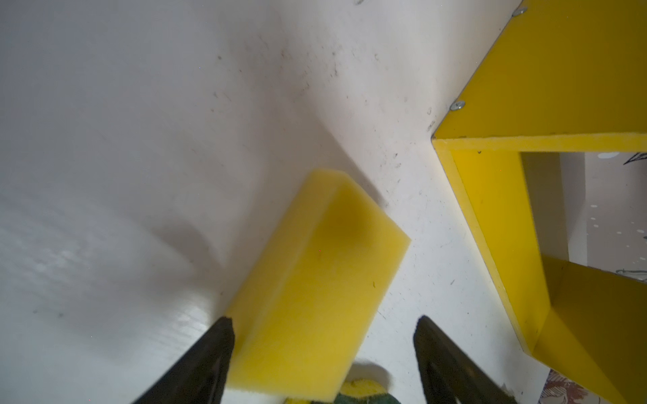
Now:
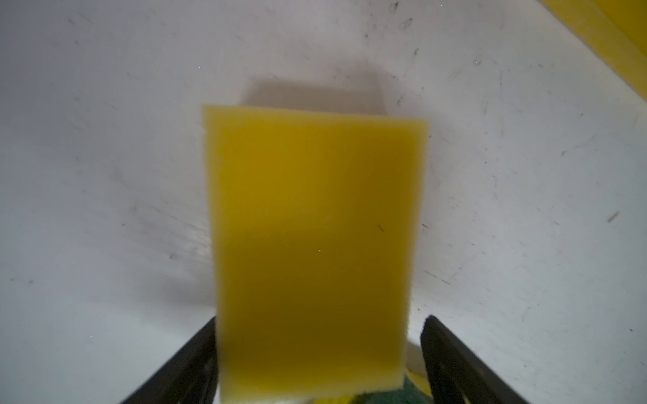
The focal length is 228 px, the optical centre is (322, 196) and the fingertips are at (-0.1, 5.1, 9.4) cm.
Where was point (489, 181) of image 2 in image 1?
[413, 257]
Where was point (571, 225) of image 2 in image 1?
[438, 285]
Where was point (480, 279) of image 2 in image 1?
[399, 315]
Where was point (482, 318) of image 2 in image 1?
[395, 341]
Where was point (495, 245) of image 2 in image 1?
[409, 295]
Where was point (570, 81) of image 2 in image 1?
[448, 212]
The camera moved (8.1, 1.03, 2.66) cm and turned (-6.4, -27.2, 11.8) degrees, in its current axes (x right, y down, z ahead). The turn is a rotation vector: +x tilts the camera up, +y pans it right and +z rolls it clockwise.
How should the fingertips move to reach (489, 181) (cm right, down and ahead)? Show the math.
Same point in image 1: (413, 257)
Lens distortion: small
Without the rotation = (413, 257) rotated by (6.4, 27.2, -11.8) degrees = (593, 208)
Disparity in x = 593 - 489 = 104 px
Pixels from centre = 593 - 322 = 271 px
Depth = (focal length * move right - pixels from centre * move ahead) / disparity = (228 * 8.1 - 271 * 2.66) / 104 = (1846.8 - 720.86) / 104 = 1125.94 / 104 = 10.8 cm
Right of the camera = (x - centre x) * depth / focal length = (489 - 322) * 10.8 / 228 = 7.9 cm
Down from the camera = (y - centre y) * depth / focal length = (181 - 196) * 10.8 / 228 = -0.7 cm
Offset = (right, down, depth) - fingertips = (7.9, -0.7, 10.8) - (-0.1, 5.1, 9.4) = (8.0, -5.8, 1.4) cm
If I closed now, would that point be between the fingertips? no
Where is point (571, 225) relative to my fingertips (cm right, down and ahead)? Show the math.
Same point in image 1: (438, 285)
Lens distortion: small
Without the rotation = (438, 285) rotated by (6.4, 27.2, -11.8) degrees = (652, 243)
Disparity in x = 652 - 571 = 81 px
Pixels from centre = 652 - 322 = 330 px
Depth = (focal length * move right - pixels from centre * move ahead) / disparity = (228 * 8.1 - 330 * 2.66) / 81 = (1846.8 - 877.8) / 81 = 969 / 81 = 12.0 cm
Right of the camera = (x - centre x) * depth / focal length = (571 - 322) * 12.0 / 228 = 13.1 cm
Down from the camera = (y - centre y) * depth / focal length = (225 - 196) * 12.0 / 228 = 1.5 cm
Offset = (right, down, depth) - fingertips = (13.1, 1.5, 12.0) - (-0.1, 5.1, 9.4) = (13.2, -3.6, 2.6) cm
If I closed now, would that point be between the fingertips? no
